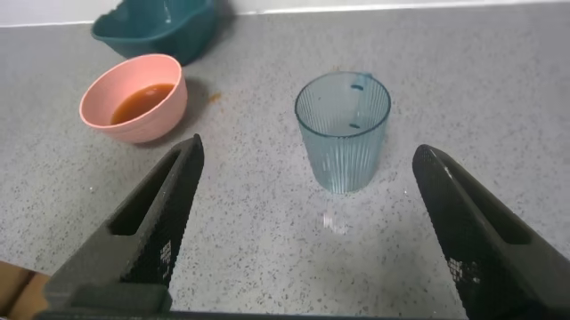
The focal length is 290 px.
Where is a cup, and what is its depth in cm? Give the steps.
Position in the image: (343, 100)
Opposite edges: (333, 73), (365, 185)
Size in the image = sqrt((365 - 333)**2 + (185 - 73)**2) = 116 px
Physical size ~ 12.2 cm
Distance from the camera = focal length * physical size / size in the image = 290 * 12.2 / 116 = 30.5 cm
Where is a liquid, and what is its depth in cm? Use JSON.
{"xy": [145, 99], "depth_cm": 45.3}
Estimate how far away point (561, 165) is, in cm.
29.7
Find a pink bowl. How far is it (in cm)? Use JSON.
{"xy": [151, 69], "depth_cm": 44.6}
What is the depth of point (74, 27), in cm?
74.7
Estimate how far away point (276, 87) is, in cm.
45.3
